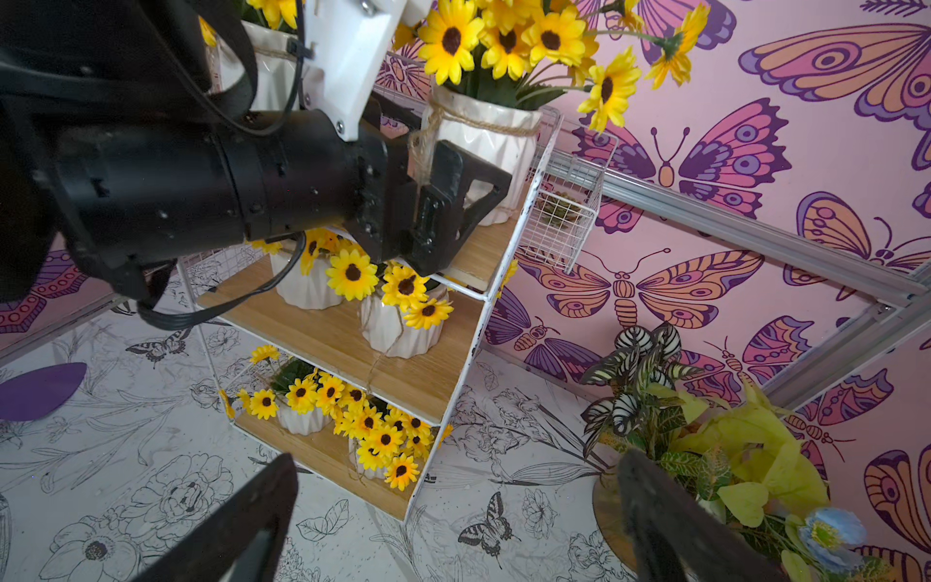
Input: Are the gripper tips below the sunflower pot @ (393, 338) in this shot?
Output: yes
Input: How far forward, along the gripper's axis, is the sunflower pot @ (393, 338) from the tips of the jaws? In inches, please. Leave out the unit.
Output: 8.1
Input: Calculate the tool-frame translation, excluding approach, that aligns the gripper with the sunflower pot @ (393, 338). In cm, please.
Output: left by 6.7, down by 10.1
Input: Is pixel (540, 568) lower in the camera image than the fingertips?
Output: yes
